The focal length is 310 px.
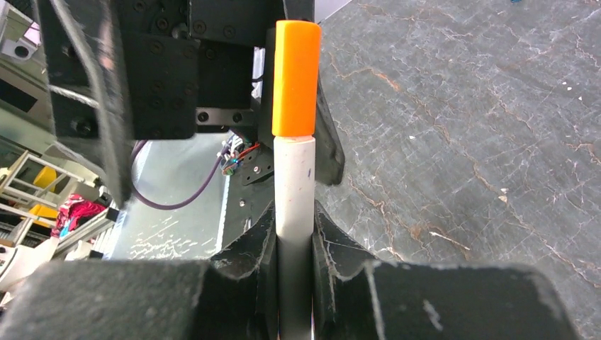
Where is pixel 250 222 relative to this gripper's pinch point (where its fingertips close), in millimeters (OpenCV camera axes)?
(-63, 52, 260)

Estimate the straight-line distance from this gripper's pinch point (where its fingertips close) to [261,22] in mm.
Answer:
93

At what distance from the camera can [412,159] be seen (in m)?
0.312

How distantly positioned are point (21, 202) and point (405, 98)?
5078 mm

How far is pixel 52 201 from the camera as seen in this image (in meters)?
4.117

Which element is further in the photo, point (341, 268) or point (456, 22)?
point (456, 22)

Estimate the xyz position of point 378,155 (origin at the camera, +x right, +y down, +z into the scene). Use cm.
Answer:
(8.9, -1.7, 34.0)

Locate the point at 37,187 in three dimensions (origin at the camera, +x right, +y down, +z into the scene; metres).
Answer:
(-3.515, 0.220, 4.073)

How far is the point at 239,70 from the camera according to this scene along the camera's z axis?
165 mm

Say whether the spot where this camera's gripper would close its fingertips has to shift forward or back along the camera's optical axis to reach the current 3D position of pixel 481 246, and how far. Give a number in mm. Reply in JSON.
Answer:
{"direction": "forward", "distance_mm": 84}

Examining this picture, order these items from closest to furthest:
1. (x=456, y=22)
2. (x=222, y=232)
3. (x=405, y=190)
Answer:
(x=405, y=190) → (x=456, y=22) → (x=222, y=232)

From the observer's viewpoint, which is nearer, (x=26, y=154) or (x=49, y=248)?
(x=49, y=248)

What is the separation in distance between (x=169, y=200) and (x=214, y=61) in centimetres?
50.2

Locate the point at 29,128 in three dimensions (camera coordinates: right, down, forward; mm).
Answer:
(-3700, -583, 4165)

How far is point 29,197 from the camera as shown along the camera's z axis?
387.9cm

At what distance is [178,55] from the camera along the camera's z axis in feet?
0.456

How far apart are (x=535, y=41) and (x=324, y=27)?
0.362 metres

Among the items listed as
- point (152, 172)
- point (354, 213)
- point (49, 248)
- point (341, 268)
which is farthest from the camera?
point (49, 248)

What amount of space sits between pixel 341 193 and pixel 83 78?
0.268 metres

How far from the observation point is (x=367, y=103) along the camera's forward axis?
0.394 meters

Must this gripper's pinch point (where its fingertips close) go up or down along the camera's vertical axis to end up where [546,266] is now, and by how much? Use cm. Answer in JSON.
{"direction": "down", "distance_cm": 4.8}

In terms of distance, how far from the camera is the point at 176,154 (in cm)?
69.4

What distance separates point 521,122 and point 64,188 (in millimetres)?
5267

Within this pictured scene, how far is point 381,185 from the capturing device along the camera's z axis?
12.49 inches

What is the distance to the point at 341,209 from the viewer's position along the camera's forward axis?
1.094 ft

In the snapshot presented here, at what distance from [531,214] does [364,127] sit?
196mm

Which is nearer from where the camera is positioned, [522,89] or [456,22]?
[522,89]
